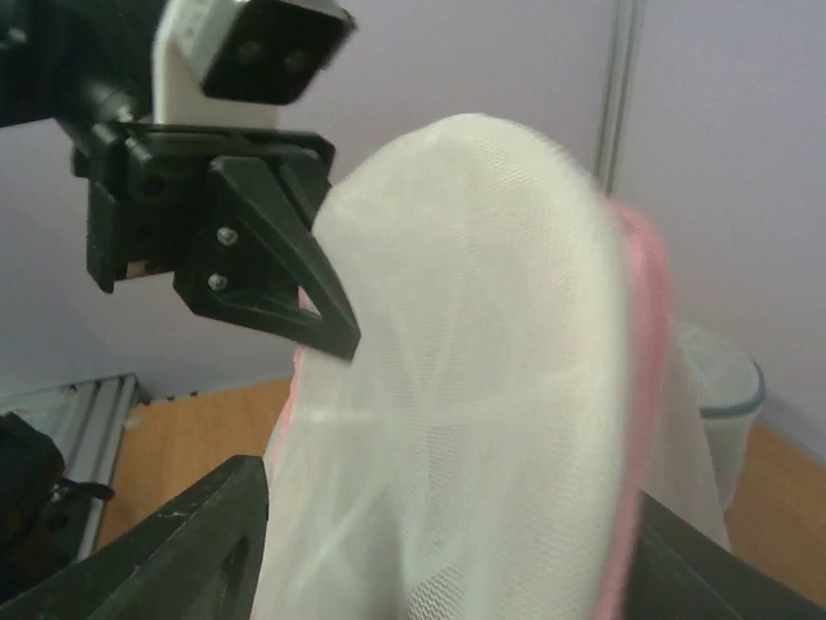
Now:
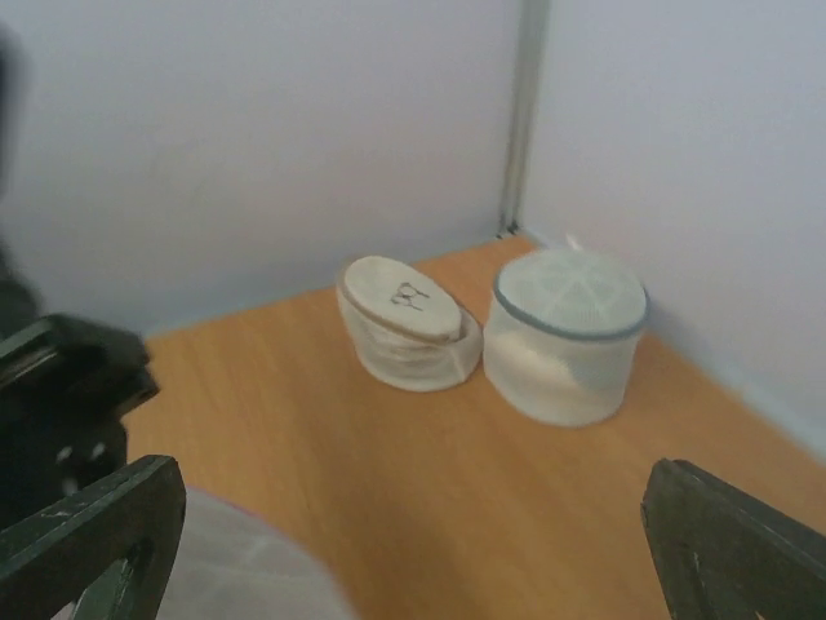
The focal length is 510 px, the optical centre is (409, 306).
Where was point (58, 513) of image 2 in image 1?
on the gripper
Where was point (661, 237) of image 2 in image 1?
[766, 310]
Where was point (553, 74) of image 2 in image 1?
[629, 150]
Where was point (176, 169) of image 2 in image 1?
hidden
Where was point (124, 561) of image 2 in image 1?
on the gripper
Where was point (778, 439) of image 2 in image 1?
out of view
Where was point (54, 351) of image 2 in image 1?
moved
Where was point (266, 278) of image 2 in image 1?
hidden
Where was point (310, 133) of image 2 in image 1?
hidden
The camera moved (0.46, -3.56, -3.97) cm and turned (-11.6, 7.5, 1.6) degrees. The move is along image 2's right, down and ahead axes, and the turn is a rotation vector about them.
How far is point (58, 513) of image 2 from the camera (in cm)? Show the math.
Same point in image 1: it moves with the camera, so can't triangulate
Depth by eye ≈ 6.9 cm
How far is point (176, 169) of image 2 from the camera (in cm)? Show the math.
Same point in image 1: hidden, so can't triangulate
Depth by eye ≈ 62.3 cm
